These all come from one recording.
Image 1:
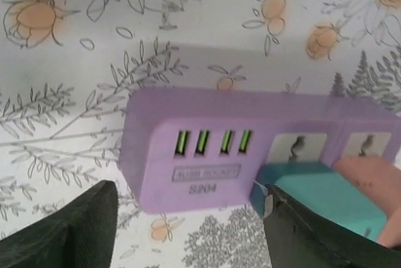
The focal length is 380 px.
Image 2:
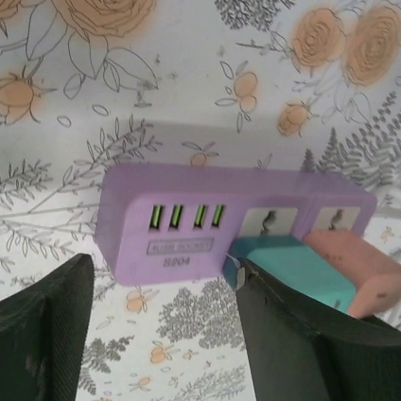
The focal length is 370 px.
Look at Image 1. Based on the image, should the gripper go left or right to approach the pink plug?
Right
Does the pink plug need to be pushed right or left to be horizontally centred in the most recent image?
Left
